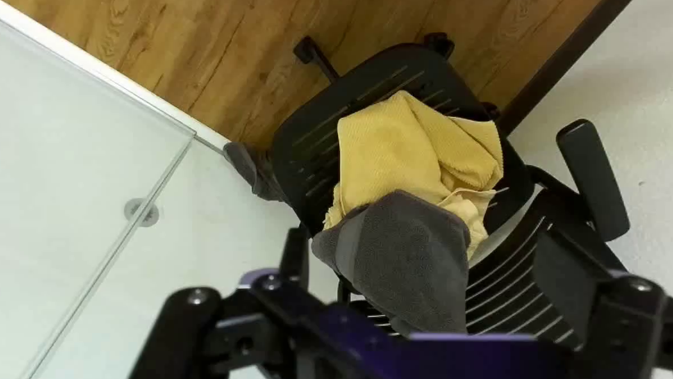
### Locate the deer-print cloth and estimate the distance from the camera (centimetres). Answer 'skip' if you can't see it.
skip

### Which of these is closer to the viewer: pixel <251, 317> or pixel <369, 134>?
pixel <251, 317>

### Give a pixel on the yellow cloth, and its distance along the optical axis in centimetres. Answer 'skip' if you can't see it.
<392, 152>, 79.0 centimeters

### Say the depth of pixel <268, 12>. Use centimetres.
117.2

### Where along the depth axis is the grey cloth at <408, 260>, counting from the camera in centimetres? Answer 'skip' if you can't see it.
71.5

